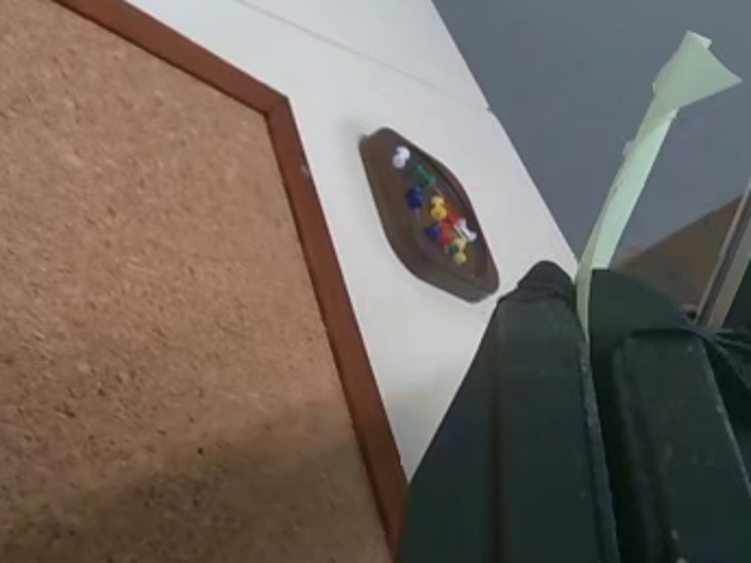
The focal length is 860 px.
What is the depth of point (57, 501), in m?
0.17
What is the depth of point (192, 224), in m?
0.25
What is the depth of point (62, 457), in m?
0.17
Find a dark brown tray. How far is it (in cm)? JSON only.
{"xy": [405, 222], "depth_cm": 39.1}
